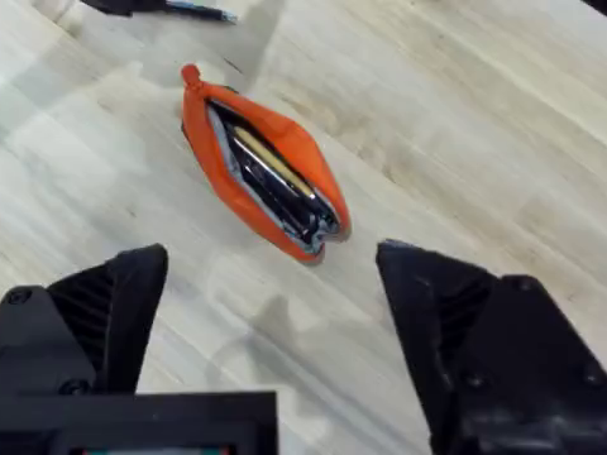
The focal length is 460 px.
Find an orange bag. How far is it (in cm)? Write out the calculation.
Location: (266, 168)
Opposite edges: (186, 88), (334, 235)
Size in the image = √((334 − 186)² + (235 − 88)²) = 209 px
Physical size ≈ 21.4 cm
Distance from the camera = focal length × physical size / size in the image = 460 × 21.4 / 209 = 47.1 cm
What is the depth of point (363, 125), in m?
0.536
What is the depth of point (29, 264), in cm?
52.9
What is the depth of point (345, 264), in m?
0.514
